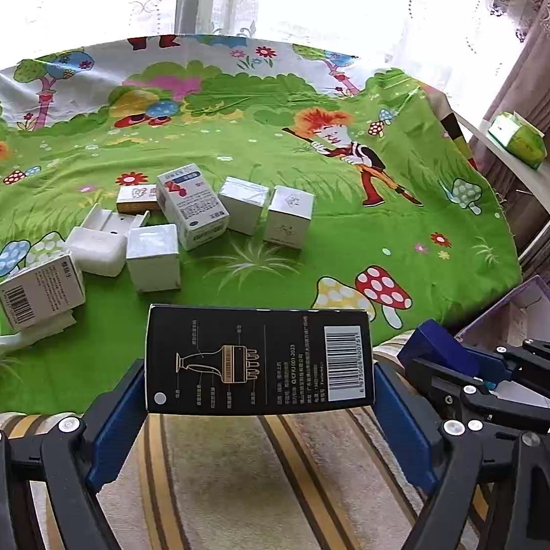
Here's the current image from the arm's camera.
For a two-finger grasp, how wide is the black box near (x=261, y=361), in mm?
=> 37 millimeters
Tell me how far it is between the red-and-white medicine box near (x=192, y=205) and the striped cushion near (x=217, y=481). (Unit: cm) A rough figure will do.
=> 21 centimeters
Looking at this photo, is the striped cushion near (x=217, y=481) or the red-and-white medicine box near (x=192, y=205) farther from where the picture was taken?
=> the red-and-white medicine box
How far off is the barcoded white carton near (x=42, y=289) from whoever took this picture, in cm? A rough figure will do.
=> 18 centimeters
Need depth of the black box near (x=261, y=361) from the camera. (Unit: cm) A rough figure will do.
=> 10 centimeters
